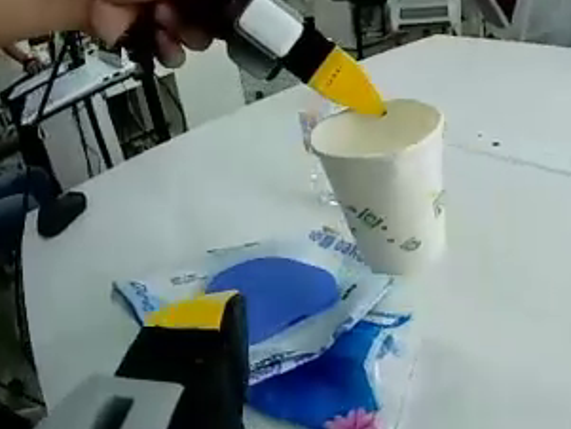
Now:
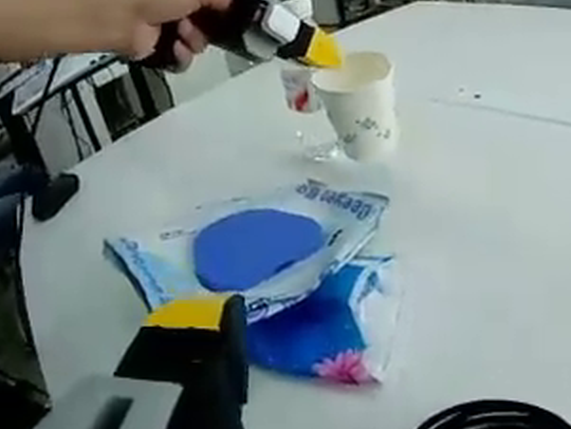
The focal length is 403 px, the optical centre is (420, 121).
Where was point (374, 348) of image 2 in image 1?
[386, 409]
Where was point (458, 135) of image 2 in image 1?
[476, 186]
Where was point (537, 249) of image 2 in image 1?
[552, 312]
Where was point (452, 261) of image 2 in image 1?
[467, 321]
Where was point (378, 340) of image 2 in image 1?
[390, 401]
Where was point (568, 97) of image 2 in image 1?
out of view
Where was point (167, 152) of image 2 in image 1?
[179, 181]
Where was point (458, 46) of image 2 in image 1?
[477, 87]
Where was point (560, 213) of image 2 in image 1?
out of view
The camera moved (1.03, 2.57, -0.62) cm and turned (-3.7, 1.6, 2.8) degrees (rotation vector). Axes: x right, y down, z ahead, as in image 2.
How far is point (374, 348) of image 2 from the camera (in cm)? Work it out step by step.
In image 1: (386, 409)
Lens distortion: too large to triangulate
Depth by eye ≈ 22.2 cm
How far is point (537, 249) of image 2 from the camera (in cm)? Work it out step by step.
In image 1: (552, 312)
Lens distortion: too large to triangulate
Depth by eye ≈ 29.4 cm
